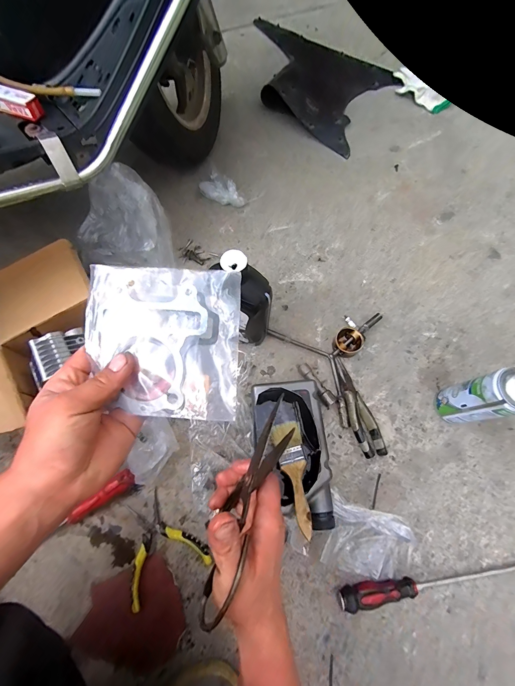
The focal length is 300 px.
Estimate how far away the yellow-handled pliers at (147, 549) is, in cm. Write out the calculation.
Opposite edges: (156, 489), (134, 613)
True size across the view ≈ 19.5 cm
Size in the image = √((156 − 134)² + (613 − 489)²) = 126 px
Depth = focal length × true size ÷ size in the image = 300 × 19.5 ÷ 126 = 46.4 cm
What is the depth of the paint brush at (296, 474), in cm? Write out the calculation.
Opposite edges: (285, 422), (309, 542)
True size across the view ≈ 18.7 cm
Size in the image = √((309 − 285)² + (542 − 422)²) = 122 px
Depth = focal length × true size ÷ size in the image = 300 × 18.7 ÷ 122 = 46.0 cm
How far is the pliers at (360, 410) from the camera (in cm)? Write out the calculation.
Opposite edges: (336, 358), (385, 455)
True size across the view ≈ 19.6 cm
Size in the image = √((385 − 336)² + (455 − 358)²) = 109 px
Depth = focal length × true size ÷ size in the image = 300 × 19.6 ÷ 109 = 53.9 cm
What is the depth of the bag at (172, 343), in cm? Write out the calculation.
Opposite edges: (84, 343), (238, 343)
True size across the view ≈ 13.9 cm
Size in the image = 238 − 84 = 154 px
Depth = focal length × true size ÷ size in the image = 300 × 13.9 ÷ 154 = 27.1 cm
